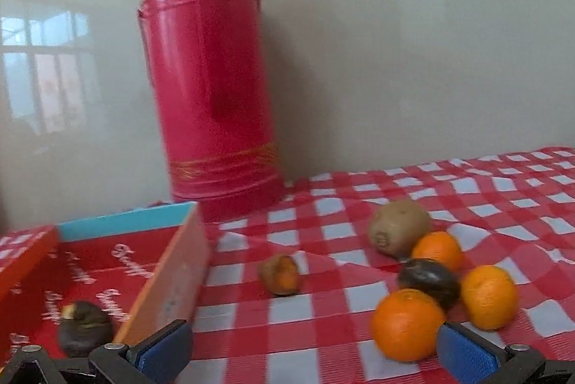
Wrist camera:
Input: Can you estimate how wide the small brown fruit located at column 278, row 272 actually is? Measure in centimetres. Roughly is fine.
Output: 3 centimetres
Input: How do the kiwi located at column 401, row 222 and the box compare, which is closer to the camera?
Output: the kiwi
